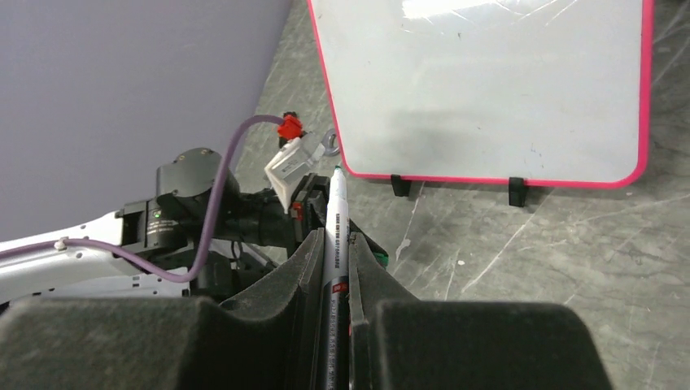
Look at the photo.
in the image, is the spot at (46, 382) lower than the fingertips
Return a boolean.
True
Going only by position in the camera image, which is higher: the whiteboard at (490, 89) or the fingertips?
The whiteboard at (490, 89)
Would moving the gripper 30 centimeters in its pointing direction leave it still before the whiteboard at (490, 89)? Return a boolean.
False
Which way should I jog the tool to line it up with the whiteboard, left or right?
right
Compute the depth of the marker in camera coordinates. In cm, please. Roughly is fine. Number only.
10
